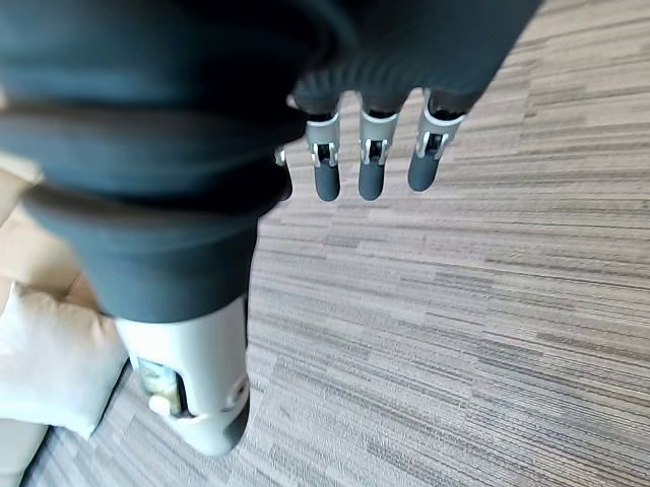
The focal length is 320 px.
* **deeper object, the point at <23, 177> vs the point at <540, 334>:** point at <23, 177>
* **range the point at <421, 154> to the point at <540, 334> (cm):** 51.2
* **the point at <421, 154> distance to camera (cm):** 15.6
